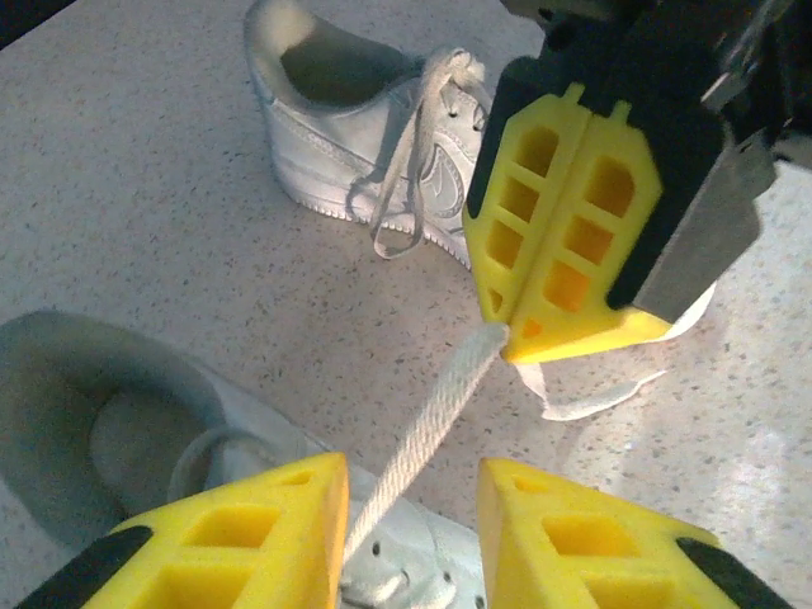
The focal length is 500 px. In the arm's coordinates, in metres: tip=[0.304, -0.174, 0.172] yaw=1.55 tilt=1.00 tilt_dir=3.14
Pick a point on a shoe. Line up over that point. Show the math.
Shoe: at (103, 406)
Spot straight below the gripper: (420, 532)
Offset right in the image: about -0.135 m
Offset up in the image: about 0.049 m
Image right, in the arm's axes = (cos(yaw), sin(yaw)) = (cos(1.55), sin(1.55)) = (0.021, 1.000)
Image up, in the arm's axes = (-sin(yaw), cos(yaw)) = (-1.000, 0.021)
Move = offset right * image right + offset up * image up = -0.135 * (0.021, 1.000) + 0.049 * (-1.000, 0.021) = (-0.052, -0.134) m
Goal = tip + move = (0.304, -0.174) + (-0.052, -0.134) = (0.252, -0.308) m
Distance to move = sqrt((-0.052)^2 + (-0.134)^2) = 0.144 m
Lined up to begin with (within 0.02 m)? 0.144 >= 0.02, so no
